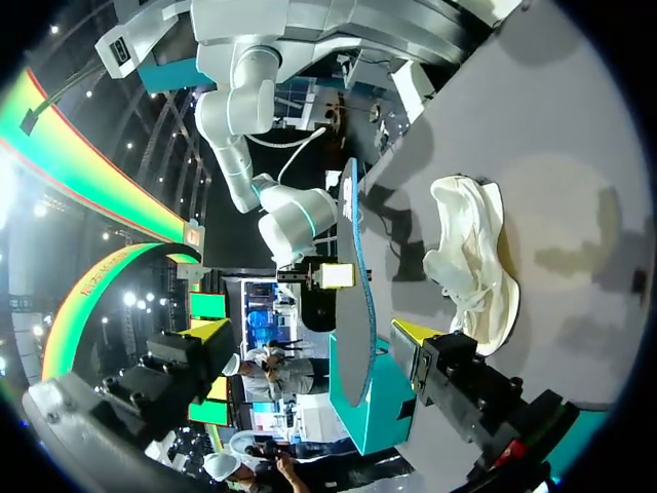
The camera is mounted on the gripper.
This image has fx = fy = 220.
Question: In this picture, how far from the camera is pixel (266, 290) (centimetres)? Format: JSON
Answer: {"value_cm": 579.1}

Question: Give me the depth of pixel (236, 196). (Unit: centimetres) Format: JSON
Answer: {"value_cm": 71.3}

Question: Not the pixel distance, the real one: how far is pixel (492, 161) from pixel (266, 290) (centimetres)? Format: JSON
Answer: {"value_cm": 597.0}

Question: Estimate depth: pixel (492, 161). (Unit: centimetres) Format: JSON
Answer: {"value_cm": 26.8}

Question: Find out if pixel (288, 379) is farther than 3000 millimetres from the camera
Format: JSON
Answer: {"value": false}

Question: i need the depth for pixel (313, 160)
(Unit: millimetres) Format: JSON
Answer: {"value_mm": 2701}

